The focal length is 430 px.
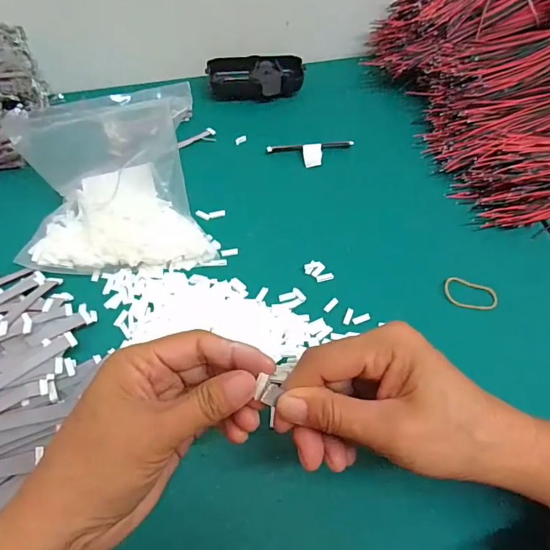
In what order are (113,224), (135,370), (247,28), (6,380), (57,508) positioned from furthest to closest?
(247,28) > (113,224) > (6,380) > (135,370) > (57,508)

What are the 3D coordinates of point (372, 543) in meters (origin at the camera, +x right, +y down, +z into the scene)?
(0.060, 0.166, 0.265)

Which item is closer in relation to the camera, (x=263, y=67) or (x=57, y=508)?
(x=57, y=508)

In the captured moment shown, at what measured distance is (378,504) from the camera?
0.892 feet

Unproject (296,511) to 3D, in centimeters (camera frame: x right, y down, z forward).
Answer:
(1.4, 15.2, 27.5)

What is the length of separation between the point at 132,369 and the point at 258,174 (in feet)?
0.872

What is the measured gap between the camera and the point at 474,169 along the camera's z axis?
0.404 metres

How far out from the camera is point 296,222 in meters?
0.394

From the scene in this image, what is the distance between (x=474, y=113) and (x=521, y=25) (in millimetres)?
147

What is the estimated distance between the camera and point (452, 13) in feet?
1.515

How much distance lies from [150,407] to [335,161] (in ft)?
1.040

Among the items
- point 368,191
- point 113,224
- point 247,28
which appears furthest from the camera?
point 247,28

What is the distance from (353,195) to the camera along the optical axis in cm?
41.3

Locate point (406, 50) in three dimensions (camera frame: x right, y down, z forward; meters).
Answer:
(0.150, -0.256, 0.490)

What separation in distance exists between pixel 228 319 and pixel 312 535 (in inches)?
5.96

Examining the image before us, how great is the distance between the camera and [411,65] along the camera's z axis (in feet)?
1.558

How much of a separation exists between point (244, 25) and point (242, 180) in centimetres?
33.5

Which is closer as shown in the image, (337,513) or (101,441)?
(101,441)

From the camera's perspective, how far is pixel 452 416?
19.8cm

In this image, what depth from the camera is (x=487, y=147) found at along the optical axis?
39.6 centimetres

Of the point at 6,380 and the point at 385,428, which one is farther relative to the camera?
the point at 6,380

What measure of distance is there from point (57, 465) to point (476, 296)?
0.305m

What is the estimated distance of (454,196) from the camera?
410 mm
